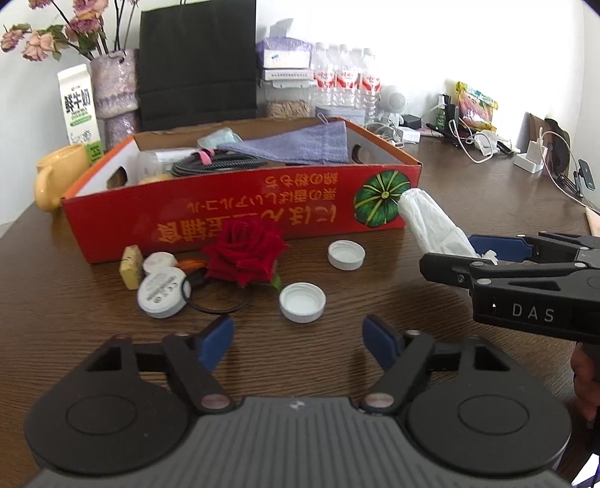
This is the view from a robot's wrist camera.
**Question:** Would it be wrong to say the round white disc is in the right half of the picture?
A) no
B) yes
**Answer:** B

**Question:** Which side edge of the image does the white bottle cap at (302, 302) manage to be nearer to than the round white disc, right or left?
A) right
B) left
**Answer:** A

**Question:** If this photo were flipped horizontally, left to right, would the white bottle cap at (302, 302) be on the left or right side of the yellowish block at (131, 267)?
A) right
B) left
**Answer:** B

